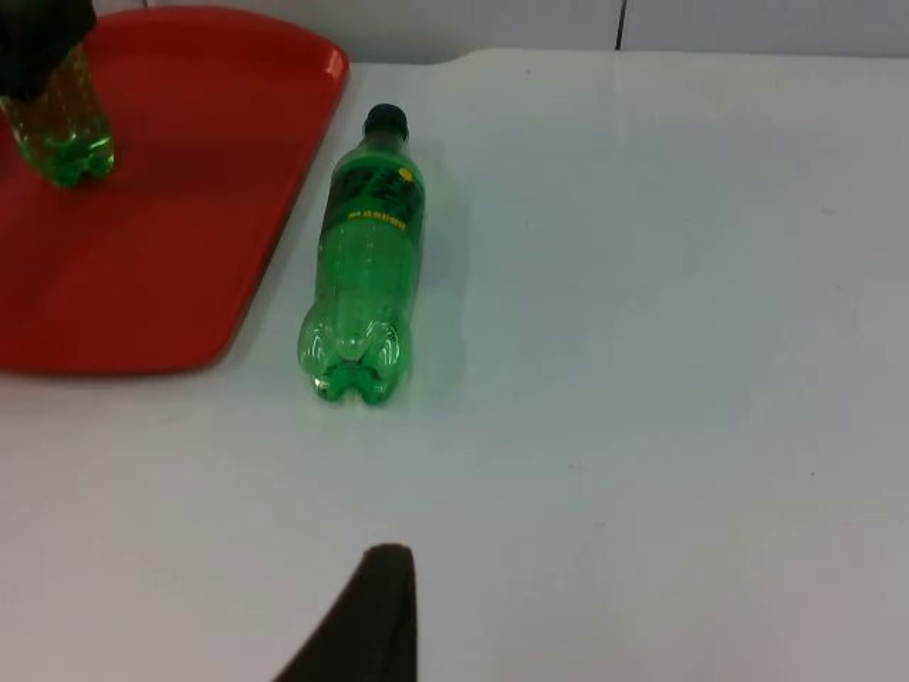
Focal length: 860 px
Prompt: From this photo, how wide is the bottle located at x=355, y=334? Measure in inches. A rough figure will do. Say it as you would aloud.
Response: Two inches.

